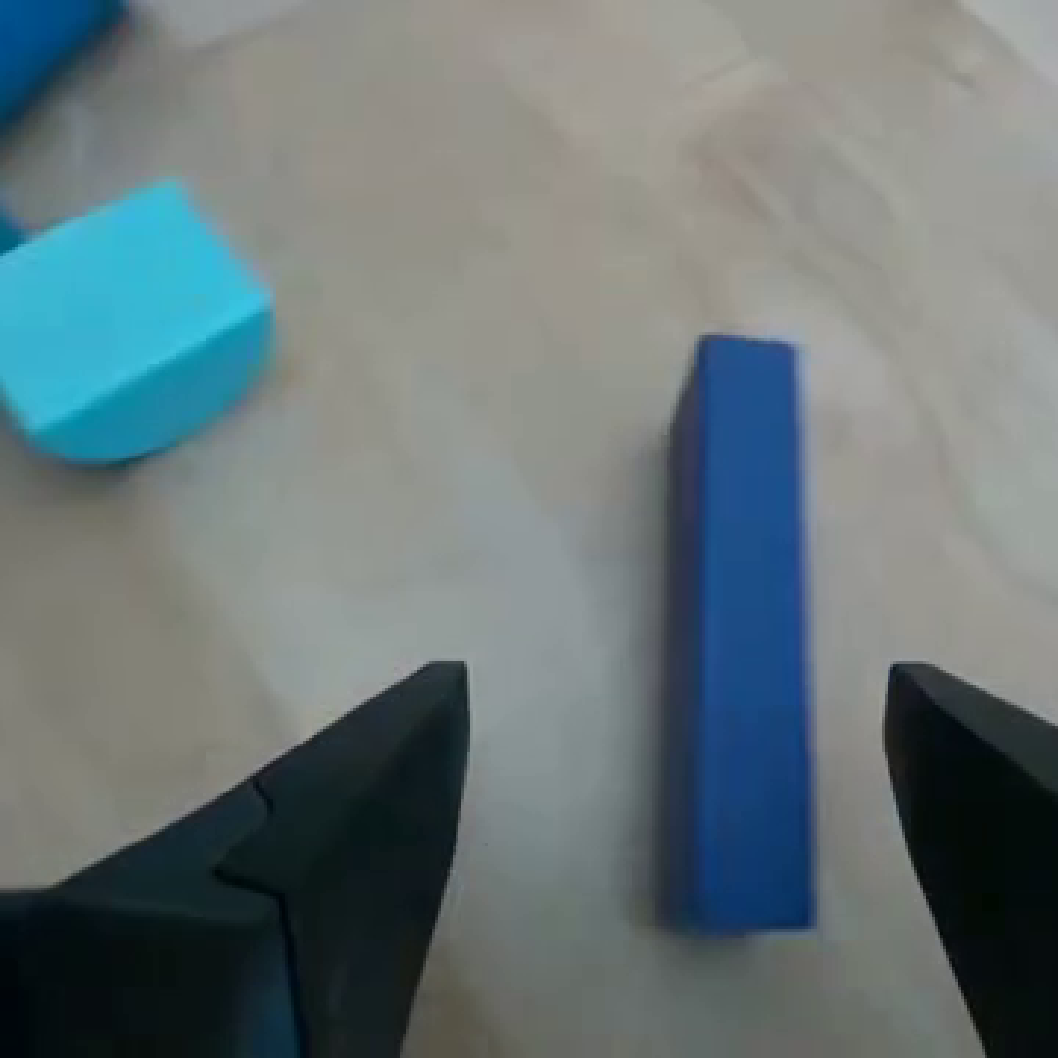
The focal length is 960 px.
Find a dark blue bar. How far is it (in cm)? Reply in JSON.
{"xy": [745, 630], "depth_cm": 11.5}
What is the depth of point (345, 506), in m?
0.140
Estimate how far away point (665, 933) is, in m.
0.121
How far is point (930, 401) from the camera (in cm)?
15.8
